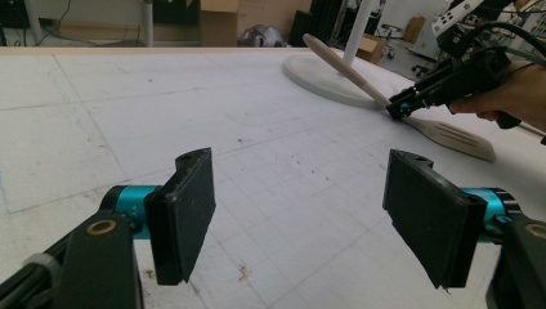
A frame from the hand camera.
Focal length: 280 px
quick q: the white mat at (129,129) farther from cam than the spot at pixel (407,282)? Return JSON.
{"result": true}
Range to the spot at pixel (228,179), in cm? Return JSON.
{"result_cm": 21.5}
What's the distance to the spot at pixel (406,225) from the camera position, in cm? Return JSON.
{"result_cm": 9.2}
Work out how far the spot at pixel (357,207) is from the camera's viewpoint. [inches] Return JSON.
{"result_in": 8.7}
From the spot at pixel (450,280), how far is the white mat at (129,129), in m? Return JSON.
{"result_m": 0.246}
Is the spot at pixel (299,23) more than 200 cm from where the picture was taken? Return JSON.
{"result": true}
